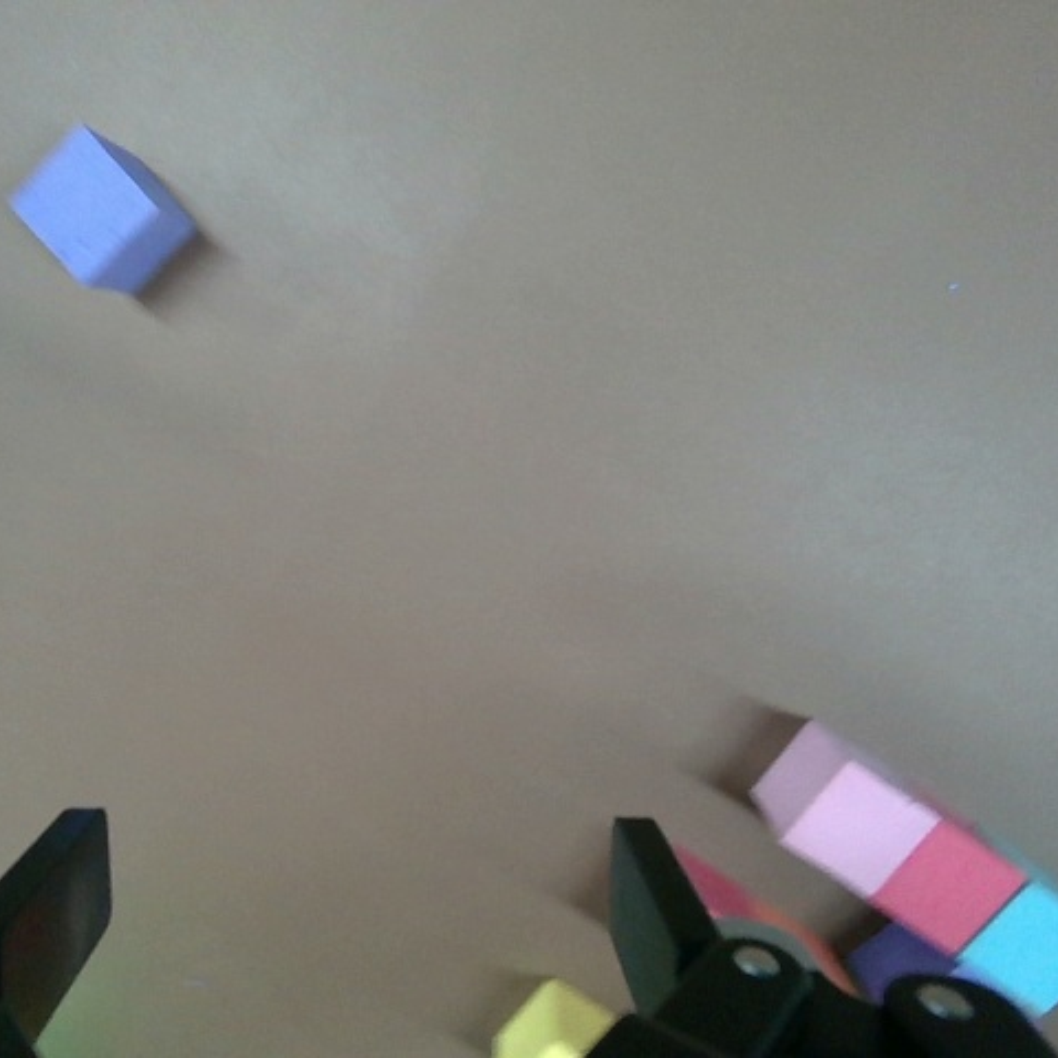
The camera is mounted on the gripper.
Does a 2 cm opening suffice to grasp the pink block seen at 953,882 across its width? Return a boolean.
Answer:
False
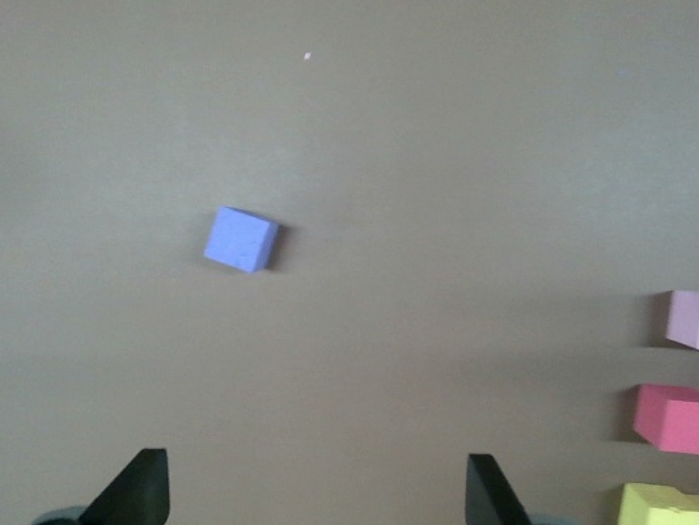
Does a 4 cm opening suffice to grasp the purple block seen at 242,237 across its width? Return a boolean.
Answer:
False
